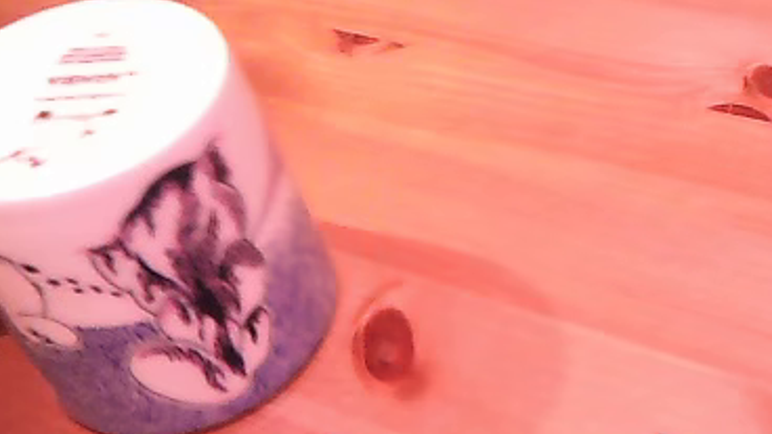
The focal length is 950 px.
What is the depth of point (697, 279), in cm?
26.7
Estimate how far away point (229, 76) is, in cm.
21.6
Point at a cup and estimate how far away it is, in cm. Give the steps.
Location: (95, 160)
Endpoints: (10, 330), (250, 92)
Size in the image = sqrt((250 - 10)^2 + (330 - 92)^2) = 338 px
Real size ≈ 7.8 cm
Distance = focal length * real size / size in the image = 950 * 7.8 / 338 = 21.9 cm
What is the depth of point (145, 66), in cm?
22.0
